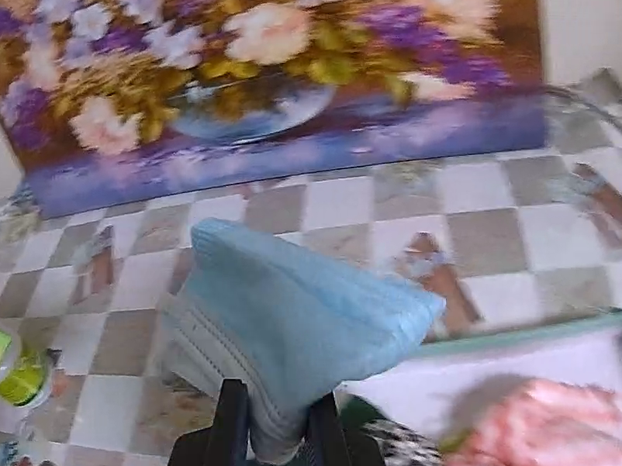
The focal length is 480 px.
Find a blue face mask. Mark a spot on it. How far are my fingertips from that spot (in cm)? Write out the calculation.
Where the fingertips would meet: at (273, 398), depth ≈ 12.9 cm
Blue face mask: at (292, 322), depth ≈ 12.7 cm
Ahead = object depth - fingertip depth = 12.7 - 12.9 = -0.2 cm
Right of the fingertips ≈ 0.5 cm
Down from the fingertips ≈ -2.2 cm
Straight-line distance = √(ahead² + right² + down²) = √((-0.2)² + 0.5² + (-2.2)²) = 2.3 cm
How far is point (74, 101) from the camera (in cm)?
46.5
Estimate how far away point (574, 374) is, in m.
0.263
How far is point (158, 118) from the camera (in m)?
0.462
